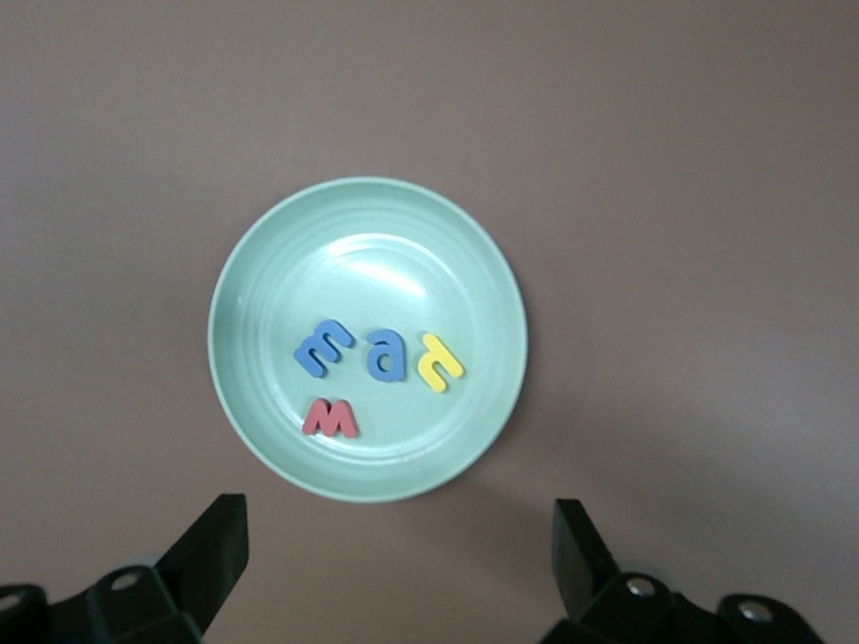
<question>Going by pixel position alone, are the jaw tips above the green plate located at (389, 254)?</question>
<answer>No.</answer>
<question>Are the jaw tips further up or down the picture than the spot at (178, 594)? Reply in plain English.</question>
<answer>The jaw tips are further up in the picture.</answer>
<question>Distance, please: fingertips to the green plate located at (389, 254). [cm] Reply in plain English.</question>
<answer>The green plate is 20.8 cm away.</answer>
